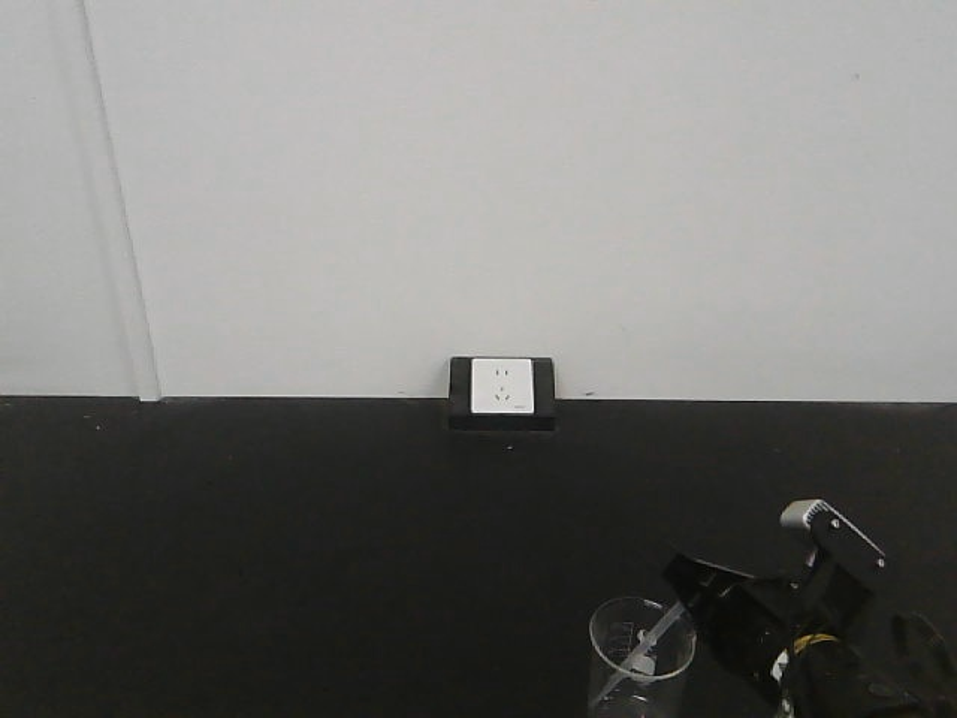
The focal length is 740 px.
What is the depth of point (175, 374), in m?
1.079
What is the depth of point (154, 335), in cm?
104.7
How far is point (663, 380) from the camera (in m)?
1.062
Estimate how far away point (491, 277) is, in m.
1.003
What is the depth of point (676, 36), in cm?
88.2
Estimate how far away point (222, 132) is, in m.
0.929
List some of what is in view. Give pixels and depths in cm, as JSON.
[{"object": "black socket mounting box", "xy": [545, 418], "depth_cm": 99.2}]
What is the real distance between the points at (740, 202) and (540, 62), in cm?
32.0
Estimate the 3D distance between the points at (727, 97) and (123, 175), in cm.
77.2
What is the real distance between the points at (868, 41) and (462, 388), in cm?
65.3
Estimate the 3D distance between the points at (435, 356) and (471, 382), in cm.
7.7
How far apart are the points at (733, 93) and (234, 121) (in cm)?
62.3
